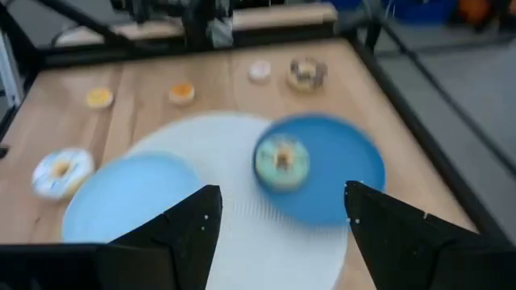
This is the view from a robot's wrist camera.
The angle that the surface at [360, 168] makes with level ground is 16 degrees.
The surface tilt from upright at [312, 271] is 89 degrees.
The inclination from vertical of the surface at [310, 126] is 62 degrees.
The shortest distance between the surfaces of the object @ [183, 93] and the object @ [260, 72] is 12.1 centimeters.
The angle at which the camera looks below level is 53 degrees.
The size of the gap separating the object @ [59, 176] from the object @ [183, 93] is 17.1 centimeters.
